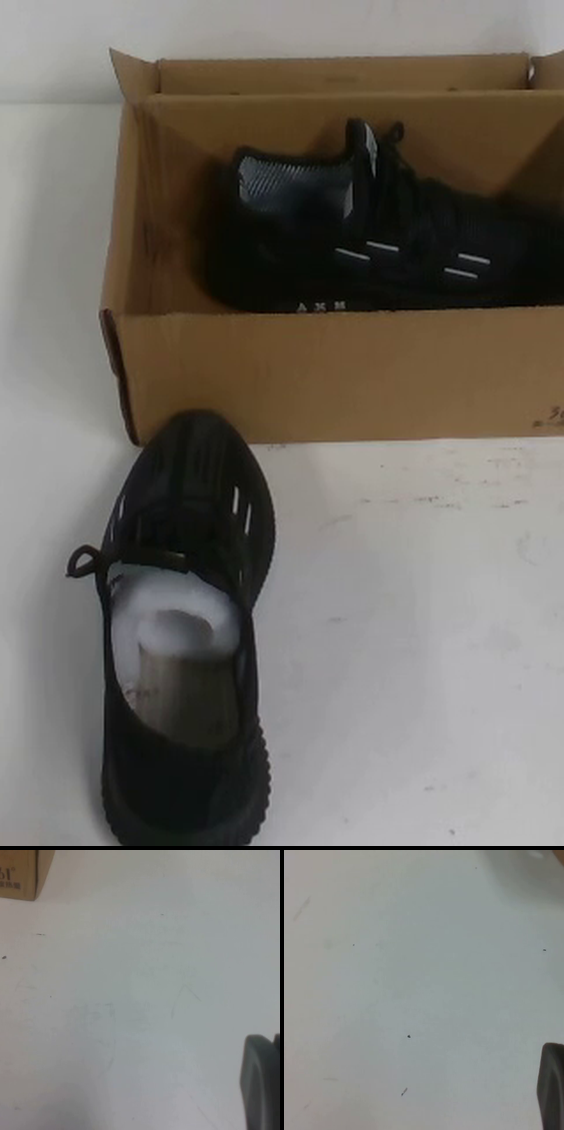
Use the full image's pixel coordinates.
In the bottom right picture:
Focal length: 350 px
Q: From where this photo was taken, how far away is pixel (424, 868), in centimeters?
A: about 49.6 centimeters
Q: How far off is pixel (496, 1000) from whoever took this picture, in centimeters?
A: about 29.5 centimeters
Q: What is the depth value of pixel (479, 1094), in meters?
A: about 0.234 meters
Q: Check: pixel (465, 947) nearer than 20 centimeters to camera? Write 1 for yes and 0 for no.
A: 0
